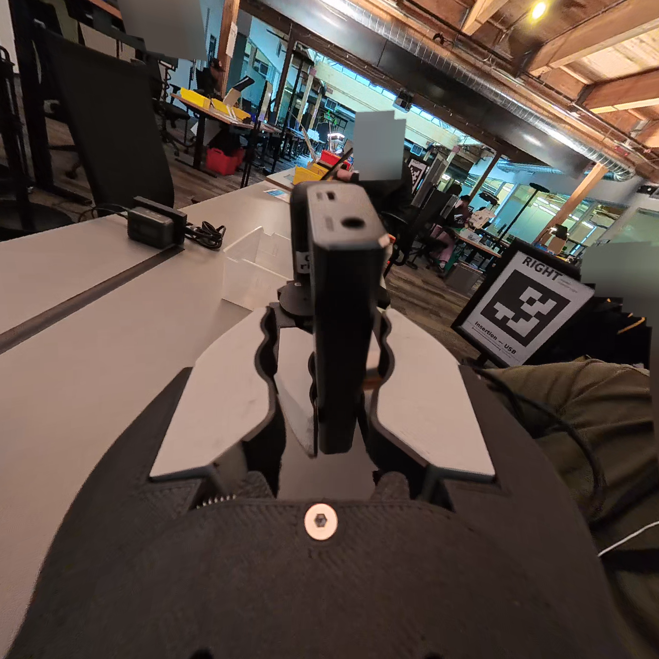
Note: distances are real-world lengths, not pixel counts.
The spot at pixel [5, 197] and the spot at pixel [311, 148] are 1.90 m apart.
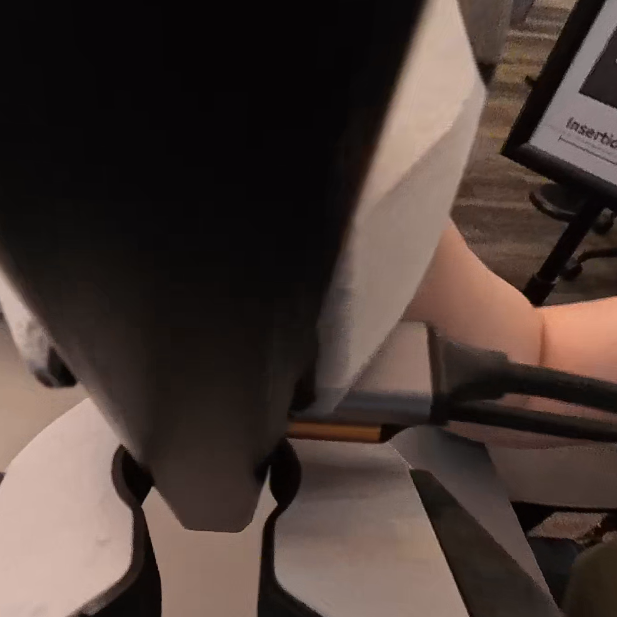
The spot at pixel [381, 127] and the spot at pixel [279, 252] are 0.01 m apart.
